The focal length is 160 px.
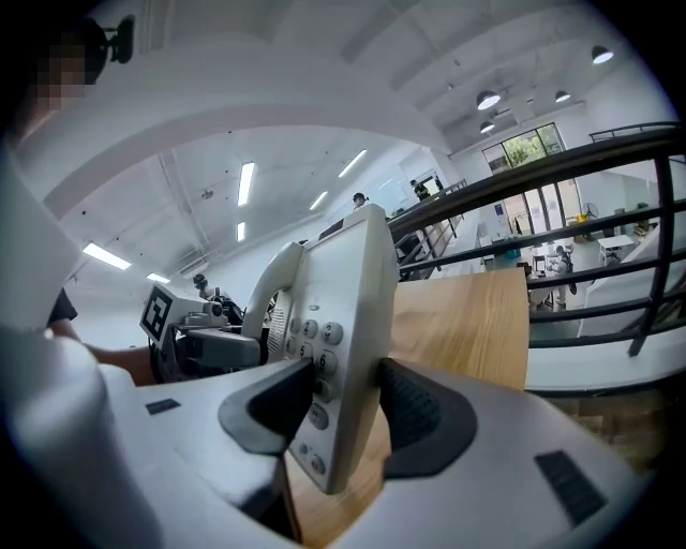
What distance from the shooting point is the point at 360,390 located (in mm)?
81

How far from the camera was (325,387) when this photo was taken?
0.282 feet

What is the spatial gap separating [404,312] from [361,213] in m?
0.464

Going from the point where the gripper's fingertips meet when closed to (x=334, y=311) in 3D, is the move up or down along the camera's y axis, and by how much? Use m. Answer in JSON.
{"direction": "up", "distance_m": 0.031}

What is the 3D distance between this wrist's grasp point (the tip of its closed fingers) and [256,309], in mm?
83

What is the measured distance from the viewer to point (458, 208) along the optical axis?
0.465 meters

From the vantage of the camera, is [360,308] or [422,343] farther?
[422,343]

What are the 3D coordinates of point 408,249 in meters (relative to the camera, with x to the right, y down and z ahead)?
(0.875, -0.383, 2.129)

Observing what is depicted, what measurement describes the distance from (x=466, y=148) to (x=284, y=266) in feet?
22.629

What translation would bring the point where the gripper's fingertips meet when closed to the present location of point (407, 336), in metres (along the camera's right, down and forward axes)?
(0.173, 0.104, 0.294)

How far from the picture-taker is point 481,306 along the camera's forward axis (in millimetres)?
332

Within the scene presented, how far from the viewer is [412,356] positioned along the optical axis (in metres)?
0.336

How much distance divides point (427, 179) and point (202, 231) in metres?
6.379

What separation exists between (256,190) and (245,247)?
2.396 m

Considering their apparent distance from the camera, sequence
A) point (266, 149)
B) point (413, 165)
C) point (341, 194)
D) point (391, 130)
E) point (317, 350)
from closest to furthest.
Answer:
point (317, 350), point (391, 130), point (266, 149), point (413, 165), point (341, 194)

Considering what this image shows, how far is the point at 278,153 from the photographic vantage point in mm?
2800

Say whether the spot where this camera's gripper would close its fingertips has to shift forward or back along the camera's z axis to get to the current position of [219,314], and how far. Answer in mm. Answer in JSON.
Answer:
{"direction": "forward", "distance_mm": 90}

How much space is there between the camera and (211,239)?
13.748 feet

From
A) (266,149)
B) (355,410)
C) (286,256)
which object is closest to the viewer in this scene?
(355,410)

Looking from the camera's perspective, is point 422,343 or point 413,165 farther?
point 413,165

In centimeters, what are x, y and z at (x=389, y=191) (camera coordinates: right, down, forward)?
(134.7, -261.5, 451.0)

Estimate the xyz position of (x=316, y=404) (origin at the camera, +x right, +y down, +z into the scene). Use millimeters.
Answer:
(-18, 81, 86)

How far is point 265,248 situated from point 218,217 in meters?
2.078

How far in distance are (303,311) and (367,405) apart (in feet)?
0.250

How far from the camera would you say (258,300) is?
13.6 centimetres

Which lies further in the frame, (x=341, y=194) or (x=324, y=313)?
(x=341, y=194)

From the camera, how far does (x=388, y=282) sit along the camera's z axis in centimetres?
10.1
